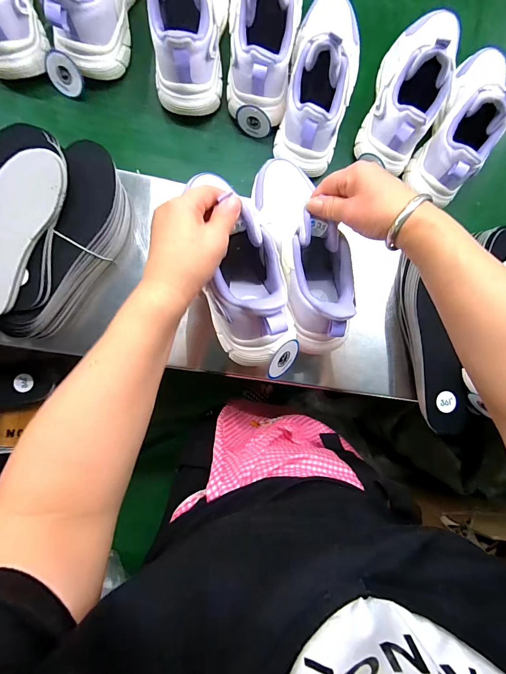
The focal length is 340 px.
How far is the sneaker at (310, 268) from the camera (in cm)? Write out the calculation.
Opposite edges: (273, 158), (334, 350)
Real size parallel to the image plane ≈ 22.5 cm
Size in pixels = √((334 - 273)² + (350 - 158)²) = 201 px
Distance = focal length × real size / size in pixels = 340 × 22.5 / 201 = 38.1 cm
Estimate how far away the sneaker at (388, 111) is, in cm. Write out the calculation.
Opposite edges: (447, 9), (383, 167)
Real size parallel to the image plane ≈ 22.5 cm
Size in pixels = √((447 - 383)² + (167 - 9)²) = 170 px
Distance = focal length × real size / size in pixels = 340 × 22.5 / 170 = 45.0 cm
